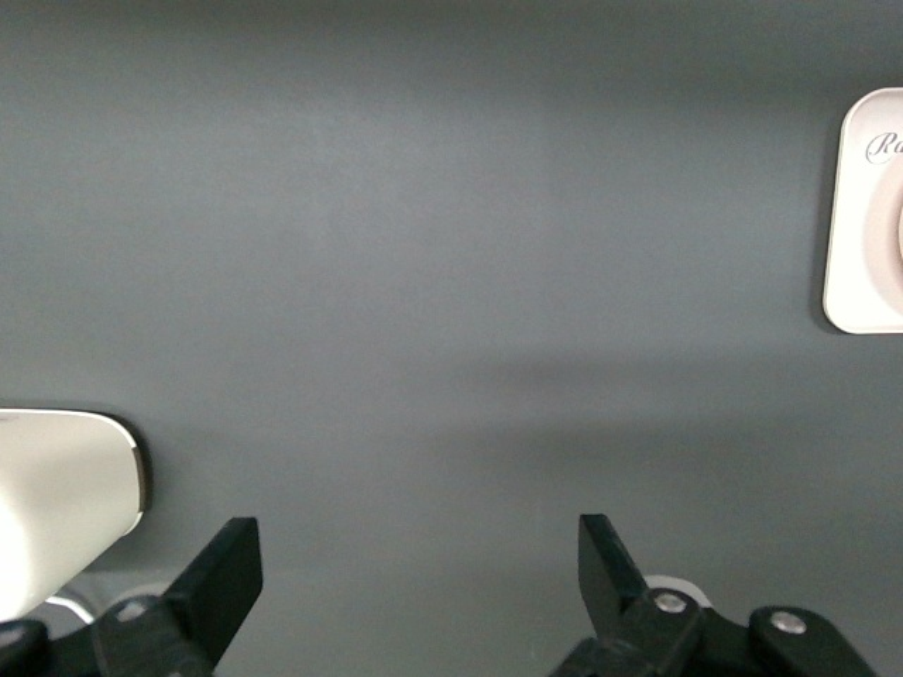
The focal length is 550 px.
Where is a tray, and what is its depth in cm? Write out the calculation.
Pixel: (855, 268)
Edges: (862, 98), (862, 333)
Size in the image = 333 - 98 = 235 px
Actual size: about 21.5 cm
Distance = focal length * actual size / size in the image = 550 * 21.5 / 235 = 50.3 cm
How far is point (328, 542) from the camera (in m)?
0.569
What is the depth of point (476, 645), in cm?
59.0
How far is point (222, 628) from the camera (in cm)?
12.8
